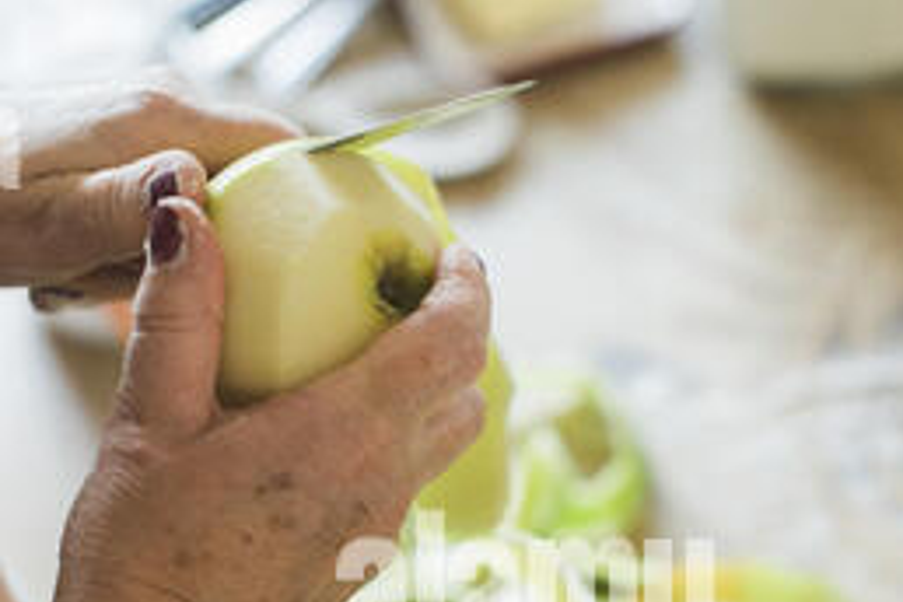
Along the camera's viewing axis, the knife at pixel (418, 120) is seventy-eight centimetres out.
